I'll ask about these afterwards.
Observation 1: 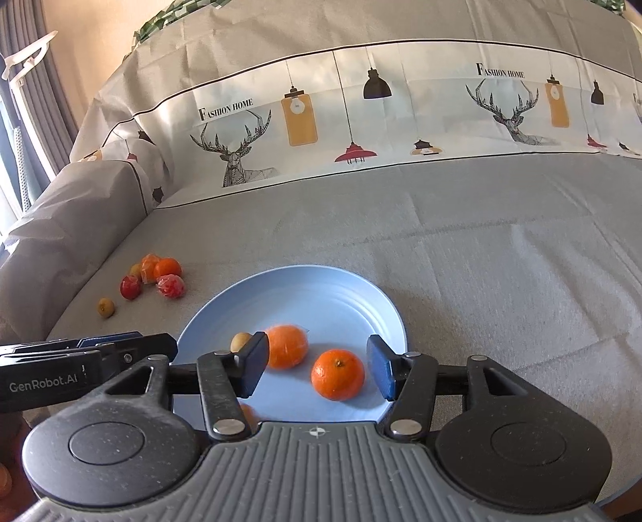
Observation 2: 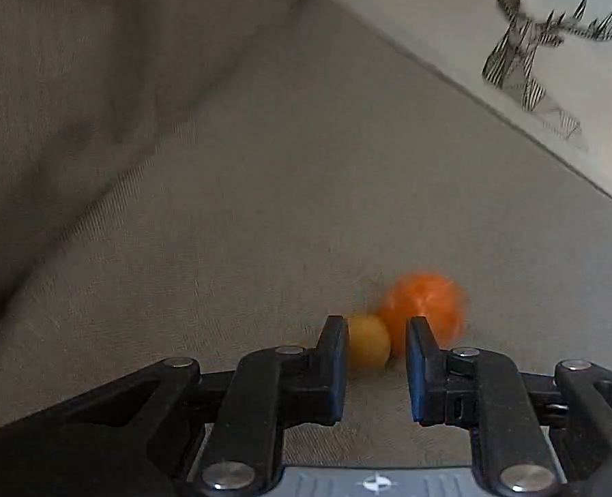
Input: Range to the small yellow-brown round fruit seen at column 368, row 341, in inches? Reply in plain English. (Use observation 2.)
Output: I'd estimate 7.6in.
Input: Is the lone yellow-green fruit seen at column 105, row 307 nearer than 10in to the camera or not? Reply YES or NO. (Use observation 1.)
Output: NO
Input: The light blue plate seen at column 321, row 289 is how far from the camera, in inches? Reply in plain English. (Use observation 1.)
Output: I'd say 11.4in.
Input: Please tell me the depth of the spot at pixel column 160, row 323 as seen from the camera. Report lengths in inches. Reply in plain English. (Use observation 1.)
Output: 12.6in from the camera.
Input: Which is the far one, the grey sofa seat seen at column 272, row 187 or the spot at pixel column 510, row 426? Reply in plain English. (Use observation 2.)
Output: It would be the grey sofa seat seen at column 272, row 187.
